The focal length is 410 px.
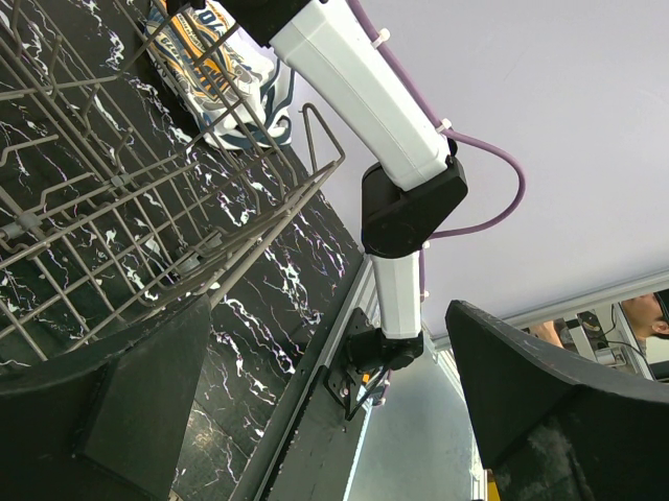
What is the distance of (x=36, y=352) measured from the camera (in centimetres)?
33.5

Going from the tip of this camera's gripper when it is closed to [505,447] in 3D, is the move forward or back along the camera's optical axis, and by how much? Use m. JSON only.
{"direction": "back", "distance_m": 0.050}

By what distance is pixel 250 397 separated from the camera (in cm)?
49.9

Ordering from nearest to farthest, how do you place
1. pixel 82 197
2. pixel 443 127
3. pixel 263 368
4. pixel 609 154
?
pixel 443 127, pixel 82 197, pixel 263 368, pixel 609 154

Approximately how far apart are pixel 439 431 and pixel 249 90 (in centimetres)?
75.4

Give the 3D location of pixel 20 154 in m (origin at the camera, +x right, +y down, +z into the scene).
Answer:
(-0.303, -0.096, 0.387)

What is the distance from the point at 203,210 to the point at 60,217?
7.18 inches

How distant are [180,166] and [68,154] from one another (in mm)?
145

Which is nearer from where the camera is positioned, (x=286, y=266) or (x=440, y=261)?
(x=286, y=266)

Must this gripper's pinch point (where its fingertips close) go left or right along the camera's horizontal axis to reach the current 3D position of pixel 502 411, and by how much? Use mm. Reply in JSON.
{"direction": "right", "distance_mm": 43}

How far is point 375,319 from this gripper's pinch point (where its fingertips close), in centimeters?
68.2

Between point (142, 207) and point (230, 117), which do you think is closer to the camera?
point (142, 207)

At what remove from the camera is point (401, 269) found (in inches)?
18.79

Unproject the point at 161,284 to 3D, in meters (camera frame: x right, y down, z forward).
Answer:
(-0.197, 0.034, 0.457)

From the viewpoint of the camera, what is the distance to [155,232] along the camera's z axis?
47.0 centimetres

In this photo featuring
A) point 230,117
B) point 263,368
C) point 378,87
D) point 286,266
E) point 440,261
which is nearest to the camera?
point 378,87

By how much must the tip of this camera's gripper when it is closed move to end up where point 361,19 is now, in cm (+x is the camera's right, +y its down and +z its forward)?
(2.1, -19.9, 16.0)

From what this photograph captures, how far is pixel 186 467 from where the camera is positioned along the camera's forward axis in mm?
401

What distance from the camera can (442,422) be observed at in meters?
0.884

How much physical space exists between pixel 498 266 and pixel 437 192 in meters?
0.591

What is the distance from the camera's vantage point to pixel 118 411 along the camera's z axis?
84 millimetres

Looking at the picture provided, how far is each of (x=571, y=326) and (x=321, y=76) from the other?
3.046 ft

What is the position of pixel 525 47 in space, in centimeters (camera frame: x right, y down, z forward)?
(31.8, -34.8, 67.8)

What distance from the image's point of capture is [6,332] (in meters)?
0.323

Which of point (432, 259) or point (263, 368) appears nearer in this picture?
point (263, 368)

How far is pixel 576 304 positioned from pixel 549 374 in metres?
0.912

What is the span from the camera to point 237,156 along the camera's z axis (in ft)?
2.178
